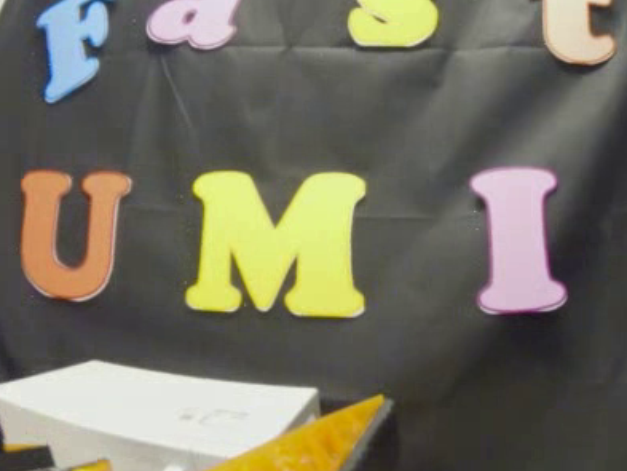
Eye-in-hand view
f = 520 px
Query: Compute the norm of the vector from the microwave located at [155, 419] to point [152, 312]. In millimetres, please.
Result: 424 mm.
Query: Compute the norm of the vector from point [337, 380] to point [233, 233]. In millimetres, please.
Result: 371 mm.
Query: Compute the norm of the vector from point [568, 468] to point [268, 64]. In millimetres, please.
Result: 1127 mm.
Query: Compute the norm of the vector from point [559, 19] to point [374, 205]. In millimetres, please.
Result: 603 mm.
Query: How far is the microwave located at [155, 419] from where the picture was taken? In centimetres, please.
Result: 60.6 cm.
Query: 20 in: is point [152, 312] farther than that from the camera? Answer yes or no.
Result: Yes.
